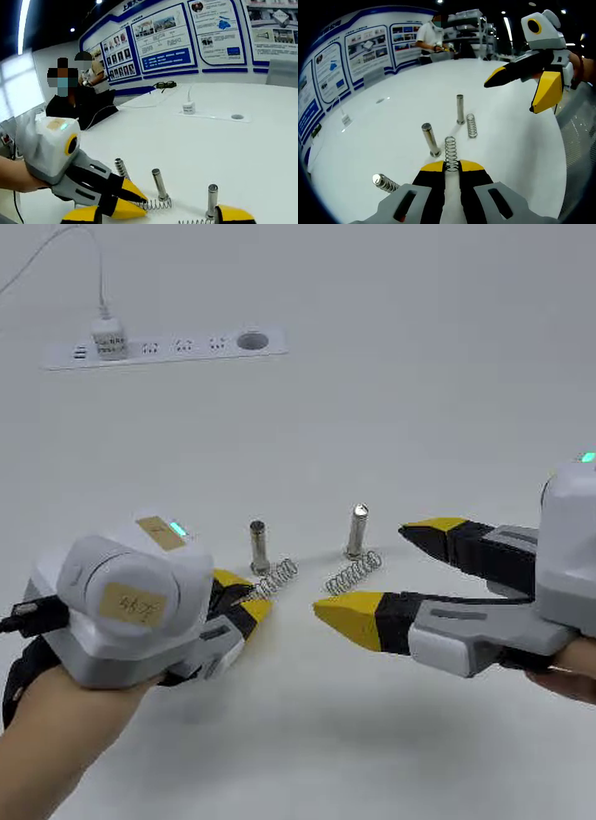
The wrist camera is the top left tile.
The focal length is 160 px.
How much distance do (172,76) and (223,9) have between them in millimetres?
1426

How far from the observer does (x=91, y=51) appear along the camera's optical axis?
12.988ft

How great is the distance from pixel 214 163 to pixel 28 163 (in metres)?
0.302

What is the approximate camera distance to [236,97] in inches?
24.37

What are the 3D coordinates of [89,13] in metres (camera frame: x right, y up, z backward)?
(-1.665, 2.758, -3.431)

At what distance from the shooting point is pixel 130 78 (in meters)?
3.362

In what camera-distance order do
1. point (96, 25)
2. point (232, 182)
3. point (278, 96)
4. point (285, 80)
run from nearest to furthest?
point (232, 182)
point (278, 96)
point (285, 80)
point (96, 25)

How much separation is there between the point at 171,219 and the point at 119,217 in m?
0.072

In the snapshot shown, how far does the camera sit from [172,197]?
212 mm

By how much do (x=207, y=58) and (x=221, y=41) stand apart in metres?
0.347

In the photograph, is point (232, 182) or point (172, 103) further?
point (172, 103)

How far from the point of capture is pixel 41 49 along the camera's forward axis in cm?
355.8

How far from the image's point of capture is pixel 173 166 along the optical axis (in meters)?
0.290

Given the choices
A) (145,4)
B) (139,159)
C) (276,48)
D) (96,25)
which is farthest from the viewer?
(96,25)

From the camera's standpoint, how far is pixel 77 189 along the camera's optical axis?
0.163 m

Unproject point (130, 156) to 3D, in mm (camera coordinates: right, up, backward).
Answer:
(-46, -106, -362)

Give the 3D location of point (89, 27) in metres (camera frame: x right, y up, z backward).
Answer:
(-1.686, 2.404, -3.670)

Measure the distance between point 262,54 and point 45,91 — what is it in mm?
4978

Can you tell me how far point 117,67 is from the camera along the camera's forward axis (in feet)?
11.490

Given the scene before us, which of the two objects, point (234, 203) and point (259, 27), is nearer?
point (234, 203)

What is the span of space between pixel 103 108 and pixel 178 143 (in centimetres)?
49.9

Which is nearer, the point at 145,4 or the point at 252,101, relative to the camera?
the point at 252,101

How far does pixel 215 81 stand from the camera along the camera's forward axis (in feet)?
7.033
